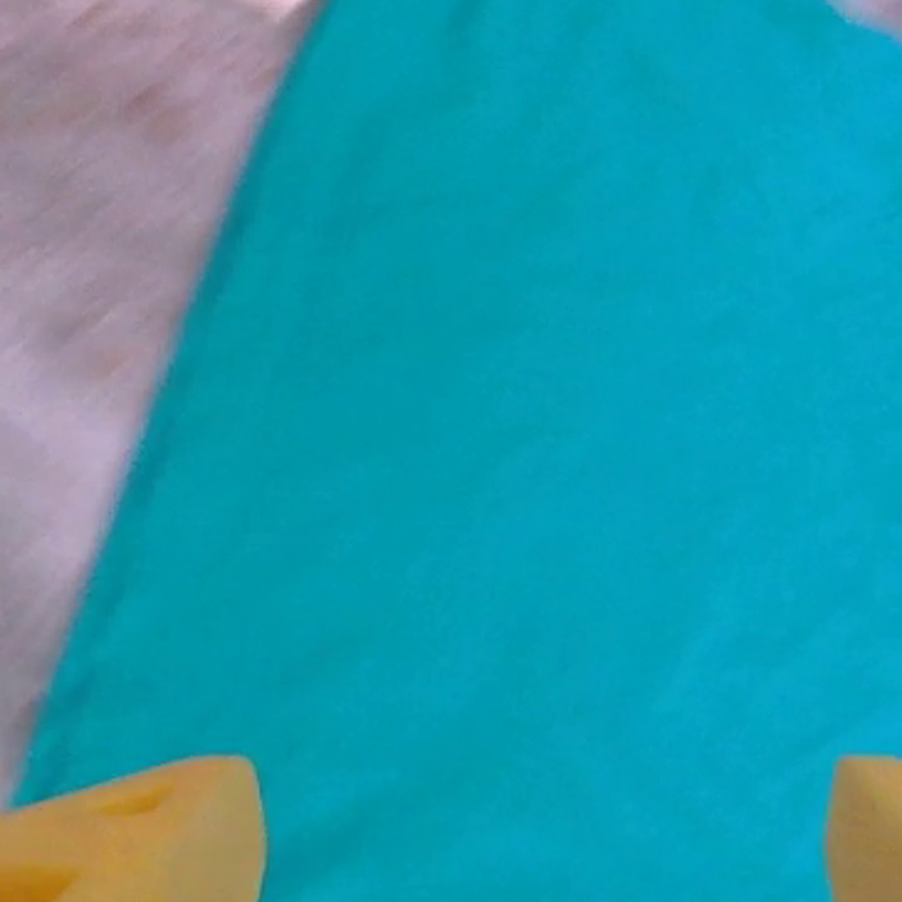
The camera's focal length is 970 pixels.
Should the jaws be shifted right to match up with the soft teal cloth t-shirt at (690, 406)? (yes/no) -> Yes.
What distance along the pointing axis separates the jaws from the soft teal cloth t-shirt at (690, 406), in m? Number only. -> 0.230
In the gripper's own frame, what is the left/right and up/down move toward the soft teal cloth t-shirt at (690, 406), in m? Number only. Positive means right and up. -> [0.050, -0.056]
